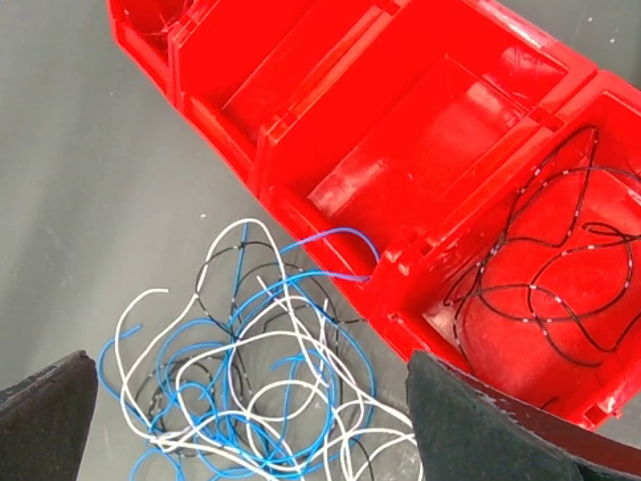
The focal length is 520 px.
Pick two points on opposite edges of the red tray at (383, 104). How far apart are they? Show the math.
Actual size ≈ 17.8 cm
Edge pixels: (327, 268), (494, 2)
Apparent size = √((494 - 327)² + (268 - 2)²) = 314 px
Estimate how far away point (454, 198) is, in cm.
27.6
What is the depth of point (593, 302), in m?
0.308
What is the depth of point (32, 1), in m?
0.601
